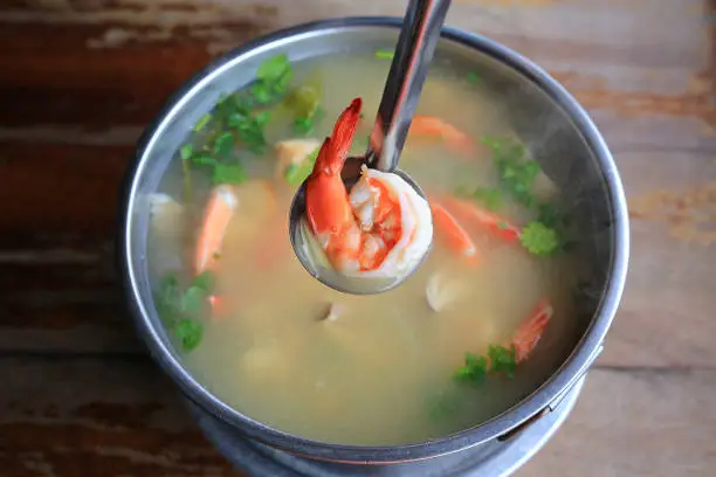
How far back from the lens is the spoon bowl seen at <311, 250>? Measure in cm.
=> 48.3 cm.
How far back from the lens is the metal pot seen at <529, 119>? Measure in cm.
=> 53.2 cm.
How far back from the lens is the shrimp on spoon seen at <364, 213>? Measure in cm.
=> 46.8 cm.
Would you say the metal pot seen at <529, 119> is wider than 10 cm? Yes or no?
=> Yes.
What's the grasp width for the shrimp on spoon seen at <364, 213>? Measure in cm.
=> 4.2 cm.
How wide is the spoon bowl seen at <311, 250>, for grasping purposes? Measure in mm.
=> 56 mm.
